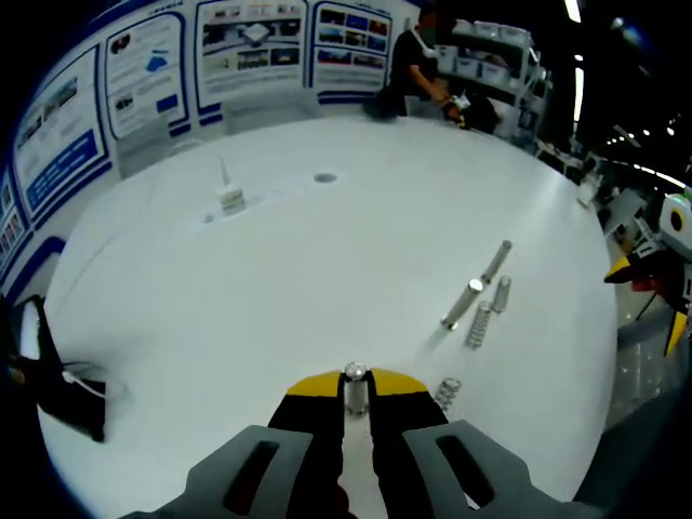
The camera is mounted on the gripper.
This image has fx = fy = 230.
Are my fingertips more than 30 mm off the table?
yes
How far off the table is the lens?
approximately 175 mm
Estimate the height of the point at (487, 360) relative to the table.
approximately 0 mm
